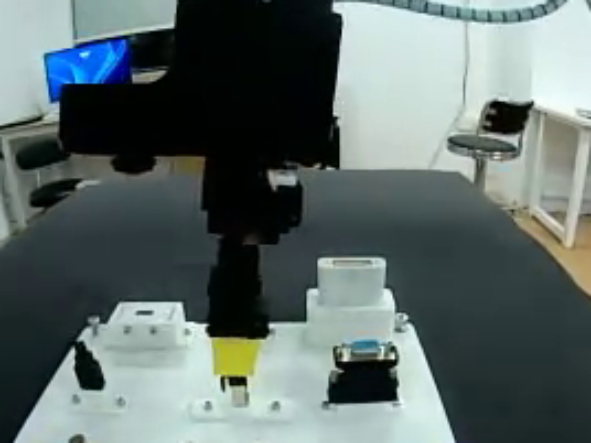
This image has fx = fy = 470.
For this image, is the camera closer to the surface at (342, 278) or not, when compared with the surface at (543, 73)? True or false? True
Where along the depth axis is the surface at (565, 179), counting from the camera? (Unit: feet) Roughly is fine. 9 feet
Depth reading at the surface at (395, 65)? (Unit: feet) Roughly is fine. 10 feet
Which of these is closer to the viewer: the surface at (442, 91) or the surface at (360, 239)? The surface at (360, 239)
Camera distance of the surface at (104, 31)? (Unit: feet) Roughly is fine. 10 feet
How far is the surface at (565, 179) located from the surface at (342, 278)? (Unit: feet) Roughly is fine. 10 feet
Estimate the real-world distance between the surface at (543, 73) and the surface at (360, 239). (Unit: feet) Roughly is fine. 9 feet
